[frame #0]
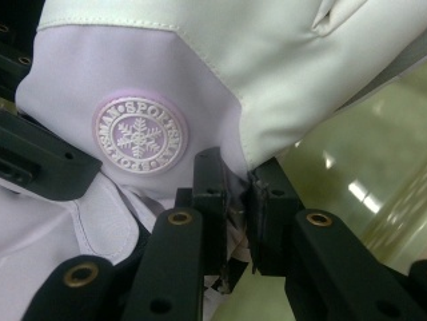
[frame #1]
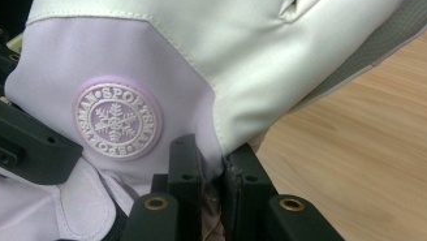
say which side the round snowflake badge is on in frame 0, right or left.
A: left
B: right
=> A
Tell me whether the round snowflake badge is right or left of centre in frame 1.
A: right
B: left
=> B
